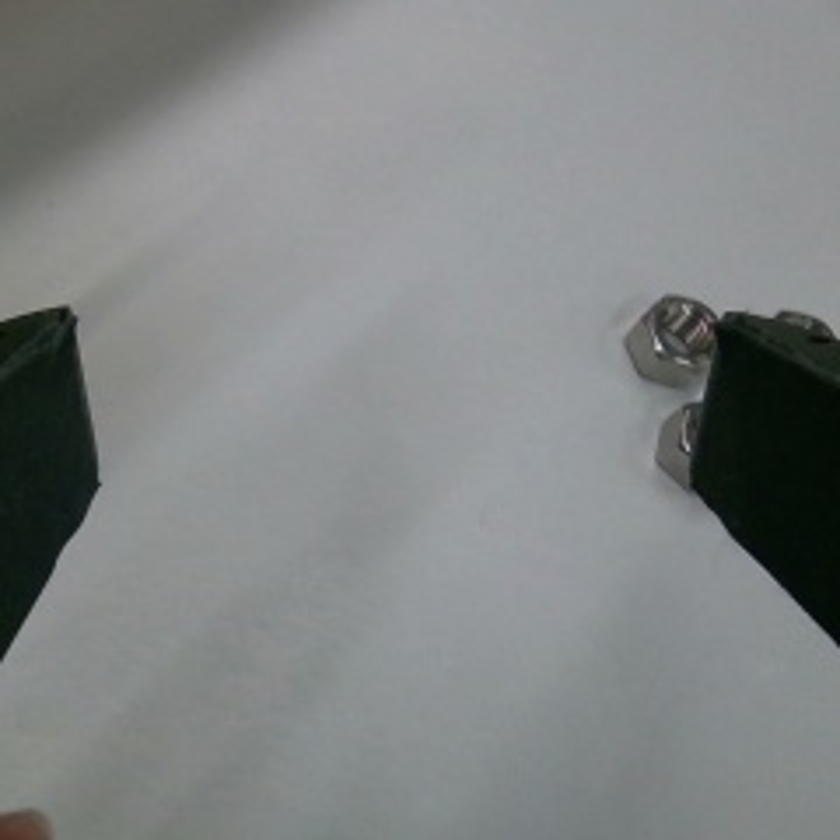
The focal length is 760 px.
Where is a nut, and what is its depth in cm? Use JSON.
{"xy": [673, 337], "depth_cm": 19.4}
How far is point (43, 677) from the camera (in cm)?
15.6
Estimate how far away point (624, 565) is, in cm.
18.0
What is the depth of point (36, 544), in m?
0.087
